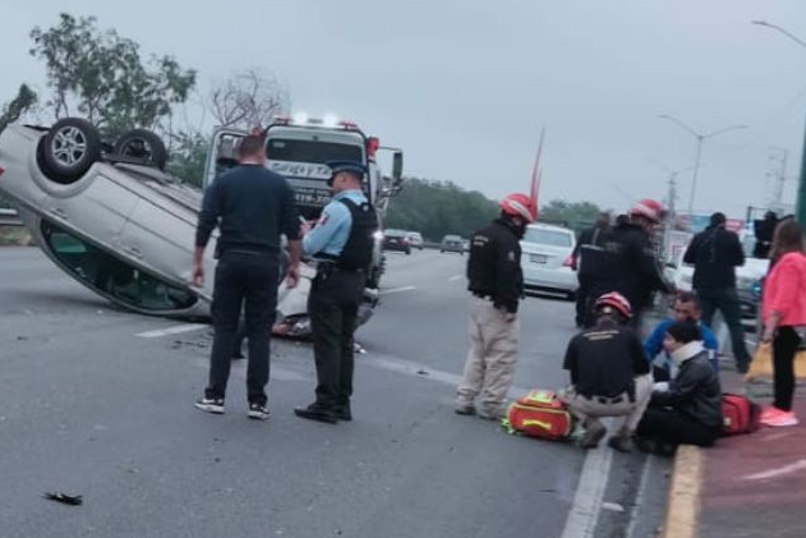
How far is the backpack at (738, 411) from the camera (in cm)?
996.1
